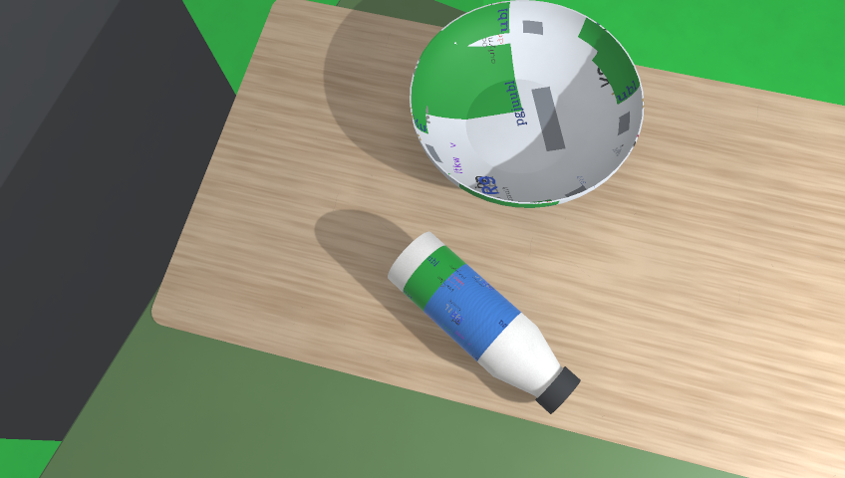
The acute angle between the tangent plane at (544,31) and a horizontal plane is 48°.
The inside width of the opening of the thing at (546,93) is 0.167 metres.
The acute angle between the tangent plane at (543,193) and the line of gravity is 55°.
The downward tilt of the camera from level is 71°.
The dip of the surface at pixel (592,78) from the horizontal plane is 36°.
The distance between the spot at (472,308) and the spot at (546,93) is 0.200 metres.
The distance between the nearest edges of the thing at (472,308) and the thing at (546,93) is 0.038 metres.
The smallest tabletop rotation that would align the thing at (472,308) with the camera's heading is 42°.
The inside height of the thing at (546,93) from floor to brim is 0.043 metres.
